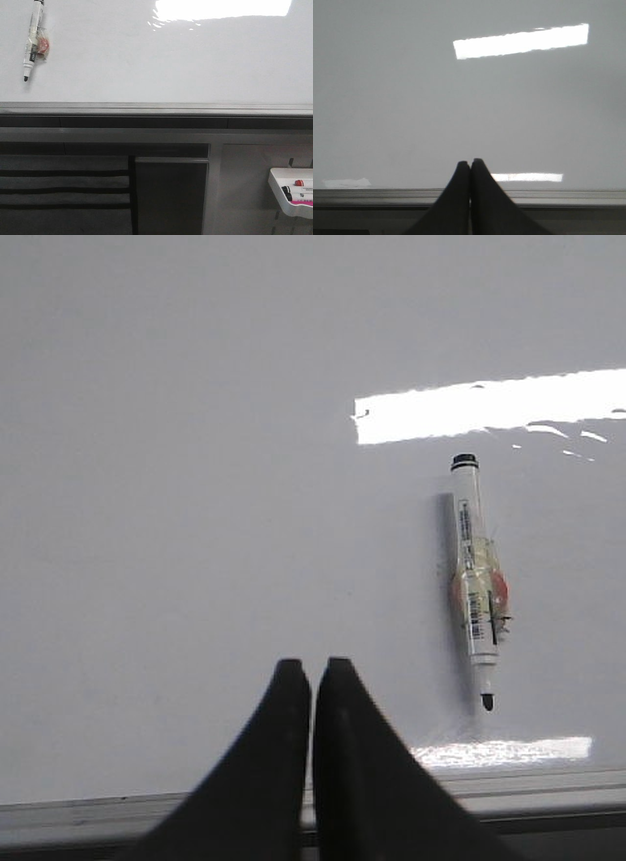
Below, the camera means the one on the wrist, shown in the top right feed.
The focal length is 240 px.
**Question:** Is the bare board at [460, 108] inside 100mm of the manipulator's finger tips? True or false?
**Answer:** False

